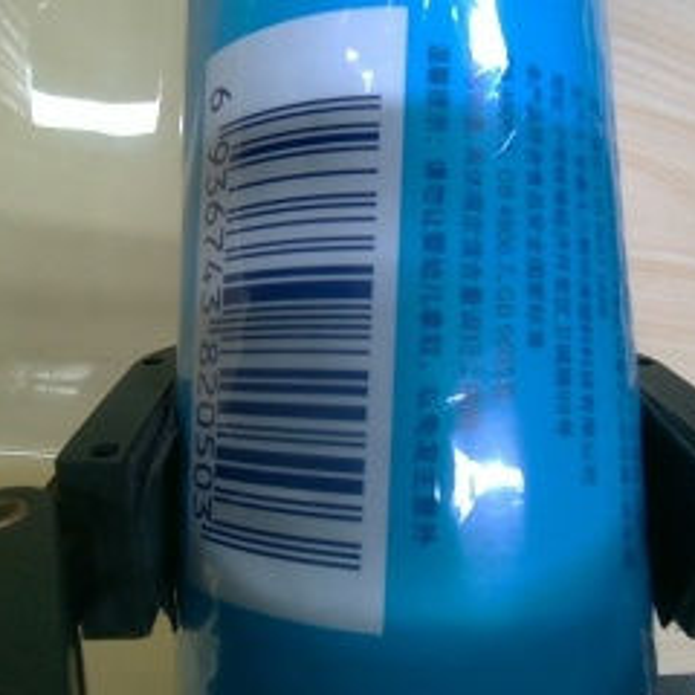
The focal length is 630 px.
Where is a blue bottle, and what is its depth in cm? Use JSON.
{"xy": [415, 557], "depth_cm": 6.2}
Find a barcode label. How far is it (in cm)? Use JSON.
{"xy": [302, 123], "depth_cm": 6.7}
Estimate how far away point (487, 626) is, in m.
0.062
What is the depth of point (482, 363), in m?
0.063
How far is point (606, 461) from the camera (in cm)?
6.8
